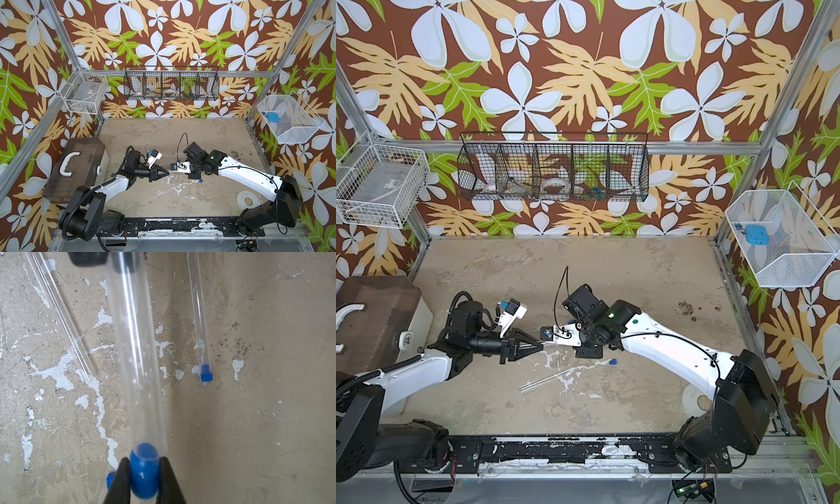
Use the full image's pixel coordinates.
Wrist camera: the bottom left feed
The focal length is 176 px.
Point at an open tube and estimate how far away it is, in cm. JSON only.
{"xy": [55, 301], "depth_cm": 19.0}
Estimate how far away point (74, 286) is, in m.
0.193
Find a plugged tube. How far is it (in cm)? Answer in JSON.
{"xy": [197, 306], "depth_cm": 23.7}
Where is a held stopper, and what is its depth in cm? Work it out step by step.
Position in the image: (143, 480)
Opposite edges: (131, 470), (159, 470)
Size in pixels = 159 - 131 = 28 px
Actual size ≈ 1.3 cm
Distance = focal length × actual size / size in pixels = 176 × 1.3 / 28 = 8.2 cm
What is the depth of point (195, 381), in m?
0.249
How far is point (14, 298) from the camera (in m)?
0.180
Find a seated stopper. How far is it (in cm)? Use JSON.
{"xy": [206, 374], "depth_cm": 23.7}
